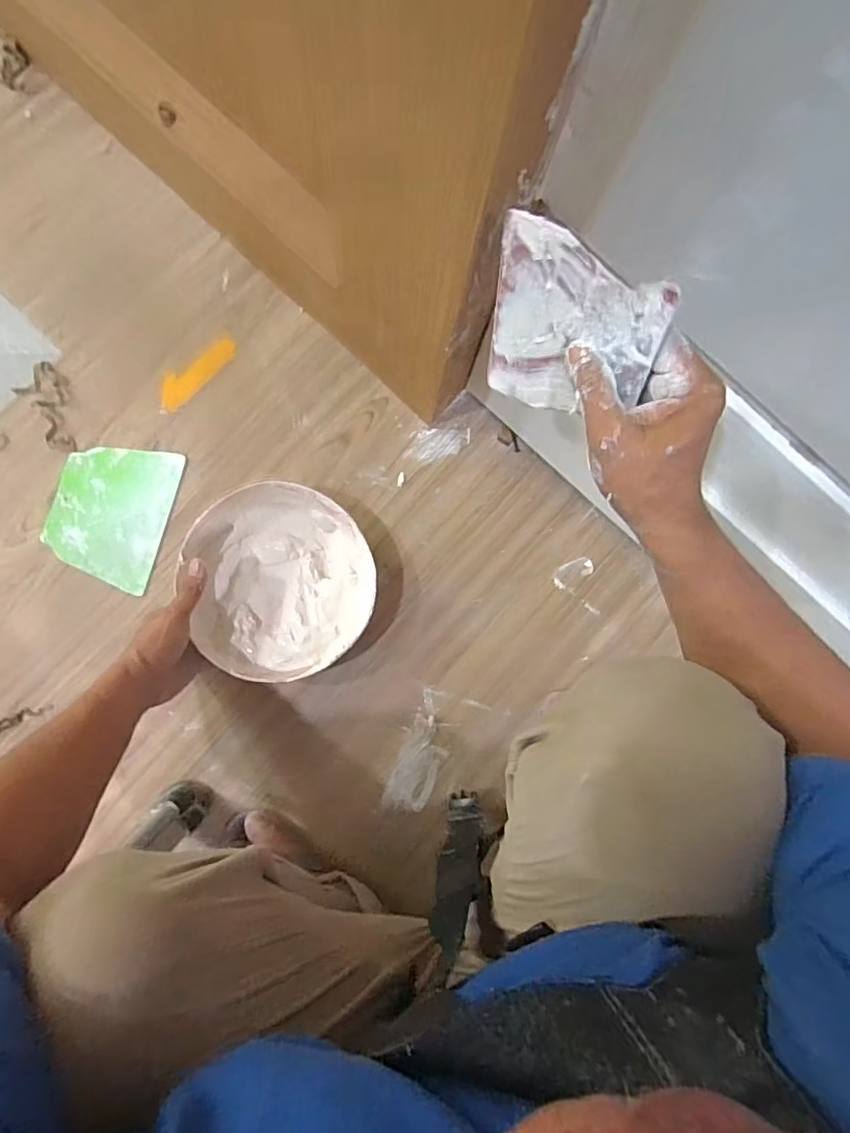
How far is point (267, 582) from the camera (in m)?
0.594
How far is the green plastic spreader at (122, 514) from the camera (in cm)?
66.0
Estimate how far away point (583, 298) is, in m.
0.343
